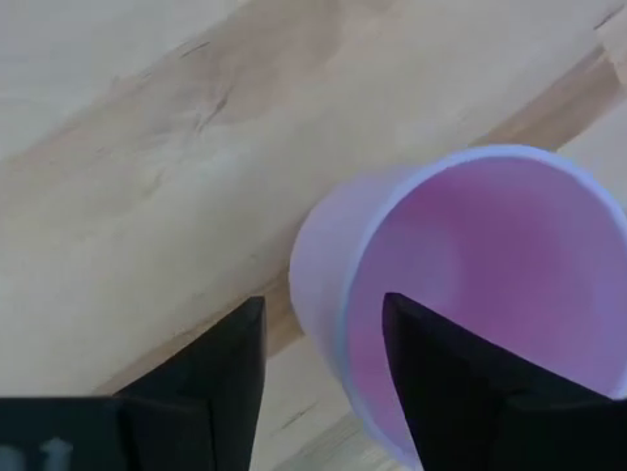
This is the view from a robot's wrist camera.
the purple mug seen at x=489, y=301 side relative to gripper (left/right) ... right
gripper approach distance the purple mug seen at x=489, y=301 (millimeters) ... 42
